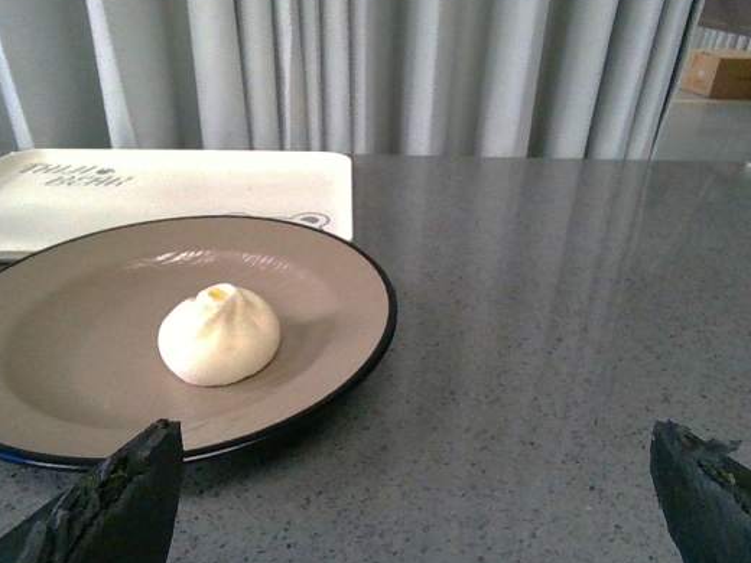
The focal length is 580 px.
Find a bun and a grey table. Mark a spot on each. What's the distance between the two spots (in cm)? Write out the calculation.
Bun: pixel (217, 334), depth ≈ 26.2 cm
Grey table: pixel (589, 390), depth ≈ 31.7 cm
Difference across the image ≈ 19.5 cm
Depth difference = 31.7 − 26.2 = 5.5 cm
Straight-line distance = √(difference across the image² + depth difference²) = √(19.5² + 5.5²) = 20.3 cm
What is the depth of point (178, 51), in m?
0.68
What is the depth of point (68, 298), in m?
0.33
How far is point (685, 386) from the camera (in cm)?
32.2
